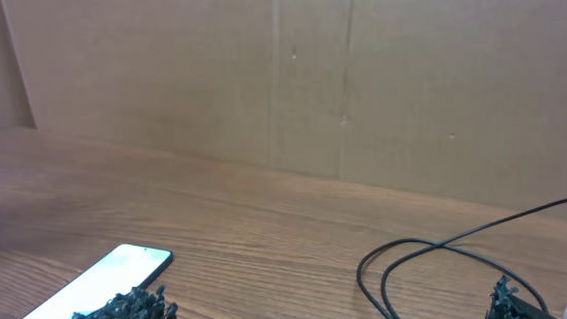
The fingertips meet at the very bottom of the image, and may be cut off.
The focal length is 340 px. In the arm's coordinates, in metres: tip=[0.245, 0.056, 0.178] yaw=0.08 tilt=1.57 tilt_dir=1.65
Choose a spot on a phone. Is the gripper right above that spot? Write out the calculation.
Phone: pixel (130, 267)
Spot straight below the gripper: below the image
Error right in the image: about -0.215 m
Error up in the image: about 0.232 m
Image right, in the arm's axes = (cos(yaw), sin(yaw)) = (cos(0.08), sin(0.08)) = (0.997, 0.080)
Image up, in the arm's axes = (-sin(yaw), cos(yaw)) = (-0.080, 0.997)
Move = error right * image right + error up * image up = -0.215 * (0.997, 0.080) + 0.232 * (-0.080, 0.997) = (-0.233, 0.214) m
New position = tip + move = (0.245, 0.056) + (-0.233, 0.214) = (0.012, 0.270) m
Distance to move = sqrt((-0.233)^2 + 0.214^2) = 0.316 m
Lined up (within 0.02 m)? 0.316 >= 0.02, so no
